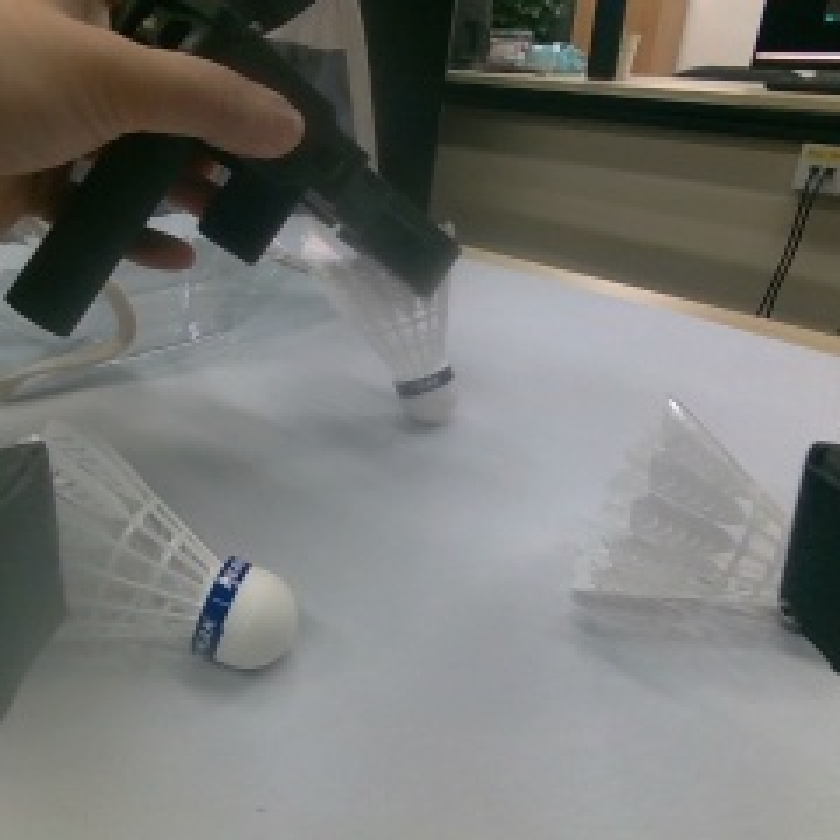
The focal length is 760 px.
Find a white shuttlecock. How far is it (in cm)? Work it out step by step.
Position in the image: (152, 586)
Edges: (90, 637), (181, 521)
Size in the image = √((181 - 90)² + (637 - 521)²) = 147 px
Physical size ≈ 3.6 cm
Distance from the camera = focal length · physical size / size in the image = 760 · 3.6 / 147 = 18.6 cm
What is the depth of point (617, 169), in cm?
147.1
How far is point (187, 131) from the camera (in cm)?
20.8
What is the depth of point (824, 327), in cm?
132.2
